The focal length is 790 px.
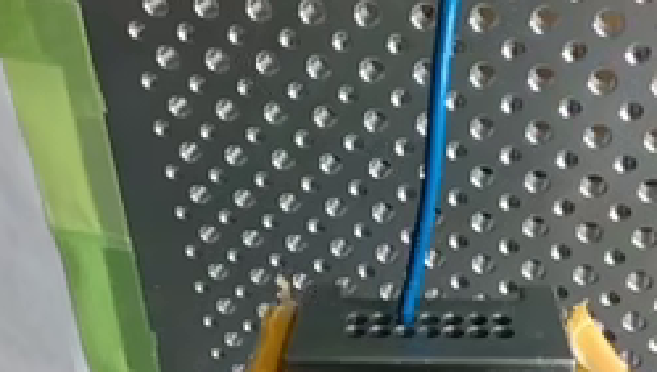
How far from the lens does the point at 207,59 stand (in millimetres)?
305

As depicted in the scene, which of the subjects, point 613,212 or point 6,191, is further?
point 6,191

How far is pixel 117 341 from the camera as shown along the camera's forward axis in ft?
1.341

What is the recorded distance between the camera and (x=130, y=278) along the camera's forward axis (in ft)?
1.250

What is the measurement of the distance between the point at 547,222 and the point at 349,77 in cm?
9.1

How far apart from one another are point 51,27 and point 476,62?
0.539 ft

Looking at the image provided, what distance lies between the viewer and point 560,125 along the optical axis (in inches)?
10.67

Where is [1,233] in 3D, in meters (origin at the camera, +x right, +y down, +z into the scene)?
(-0.155, 0.023, 0.399)

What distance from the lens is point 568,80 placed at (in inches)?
10.31

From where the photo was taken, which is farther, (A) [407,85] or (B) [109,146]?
(B) [109,146]

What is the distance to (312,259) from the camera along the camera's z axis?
0.339 m

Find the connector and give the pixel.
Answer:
[428,346]

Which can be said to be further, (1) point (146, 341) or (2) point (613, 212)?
(1) point (146, 341)

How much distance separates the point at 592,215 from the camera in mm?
285

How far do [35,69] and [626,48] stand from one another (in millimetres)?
227

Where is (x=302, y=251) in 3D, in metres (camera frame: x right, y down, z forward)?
(-0.011, 0.028, 0.339)

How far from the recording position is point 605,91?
0.261 meters

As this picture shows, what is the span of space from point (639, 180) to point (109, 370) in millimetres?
286
